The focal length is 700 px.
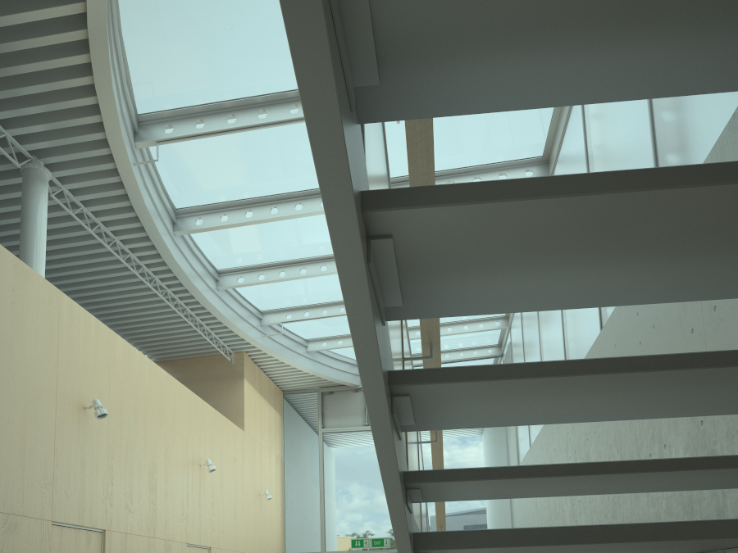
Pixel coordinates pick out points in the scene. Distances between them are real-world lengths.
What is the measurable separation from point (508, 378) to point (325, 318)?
1043 cm

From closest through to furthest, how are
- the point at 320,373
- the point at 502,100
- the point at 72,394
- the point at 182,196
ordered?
the point at 502,100, the point at 72,394, the point at 182,196, the point at 320,373

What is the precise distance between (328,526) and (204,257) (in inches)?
258

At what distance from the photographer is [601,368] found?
61.8 inches

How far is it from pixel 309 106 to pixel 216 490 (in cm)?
968

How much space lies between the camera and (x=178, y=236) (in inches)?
357

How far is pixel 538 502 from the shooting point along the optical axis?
9588mm

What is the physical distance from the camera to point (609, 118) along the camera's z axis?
595 cm

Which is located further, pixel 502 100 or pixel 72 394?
pixel 72 394

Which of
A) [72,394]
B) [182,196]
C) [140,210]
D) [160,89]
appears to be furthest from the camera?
[182,196]

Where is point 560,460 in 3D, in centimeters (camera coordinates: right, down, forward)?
(222, 206, 781)

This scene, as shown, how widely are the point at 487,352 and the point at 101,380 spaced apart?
949 centimetres

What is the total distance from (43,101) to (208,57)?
1394 mm

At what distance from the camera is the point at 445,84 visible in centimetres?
122

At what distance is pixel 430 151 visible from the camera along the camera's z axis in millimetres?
2236

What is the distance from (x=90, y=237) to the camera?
8.31 m

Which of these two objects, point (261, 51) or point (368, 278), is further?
point (261, 51)

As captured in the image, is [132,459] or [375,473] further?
[375,473]

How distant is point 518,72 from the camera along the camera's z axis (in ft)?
3.93

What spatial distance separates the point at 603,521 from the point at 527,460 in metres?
5.10

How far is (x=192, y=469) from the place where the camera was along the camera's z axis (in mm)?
9030

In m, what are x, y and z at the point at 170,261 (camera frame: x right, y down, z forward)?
(-2.37, -0.15, 8.84)

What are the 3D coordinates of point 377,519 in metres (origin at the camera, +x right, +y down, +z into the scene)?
(0.16, 4.86, 13.67)
